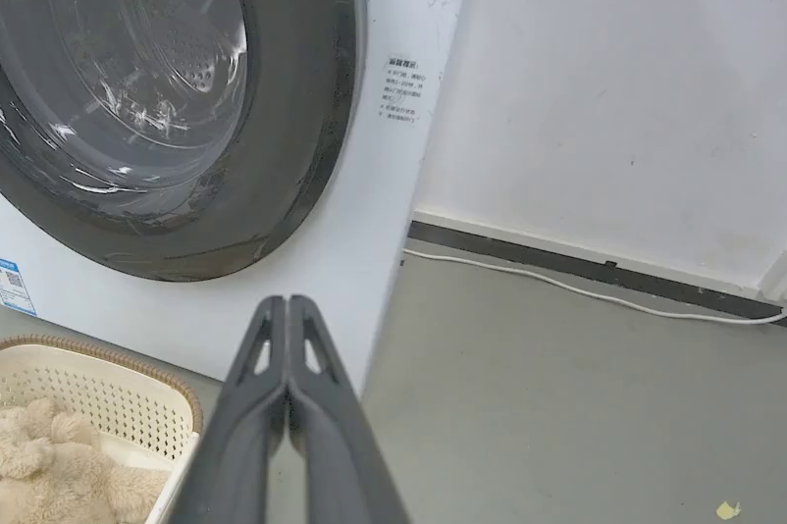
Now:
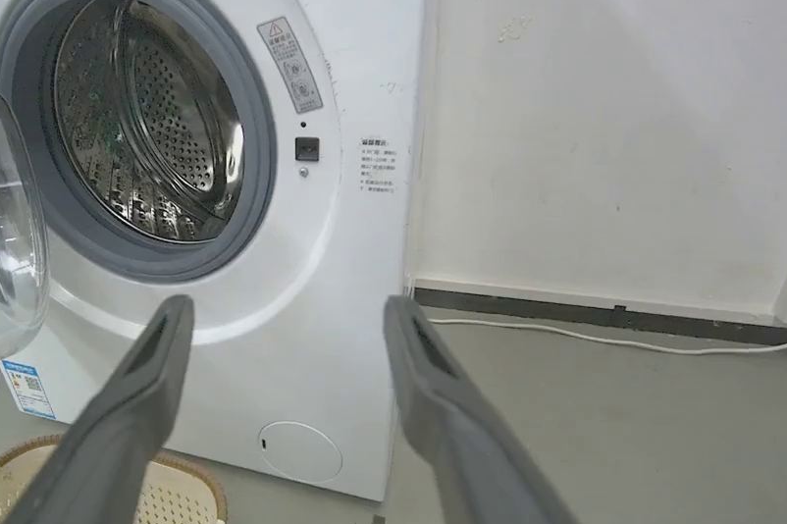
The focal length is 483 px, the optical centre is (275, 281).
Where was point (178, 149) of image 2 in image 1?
[179, 42]
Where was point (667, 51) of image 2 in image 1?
out of view
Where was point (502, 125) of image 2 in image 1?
[532, 56]
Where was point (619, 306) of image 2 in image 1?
[611, 262]
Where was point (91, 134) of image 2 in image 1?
[83, 17]
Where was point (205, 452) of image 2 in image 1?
[185, 364]
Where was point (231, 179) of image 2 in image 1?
[230, 81]
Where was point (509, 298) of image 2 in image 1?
[504, 242]
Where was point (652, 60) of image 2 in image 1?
[704, 6]
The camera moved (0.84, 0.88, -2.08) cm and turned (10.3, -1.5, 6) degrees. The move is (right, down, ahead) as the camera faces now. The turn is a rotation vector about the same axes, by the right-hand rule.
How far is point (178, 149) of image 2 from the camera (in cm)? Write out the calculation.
Same point in image 1: (179, 42)
Lens distortion: small
Corrected for the turn = (179, 42) rotated by (-10.3, 1.5, -6) degrees = (180, 153)
Shift in y = 153 - 149 = 4 px, too small to triangulate
Depth ≈ 89.8 cm
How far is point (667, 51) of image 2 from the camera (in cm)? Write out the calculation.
Same point in image 1: out of view, so can't triangulate
Depth ≈ 72.2 cm
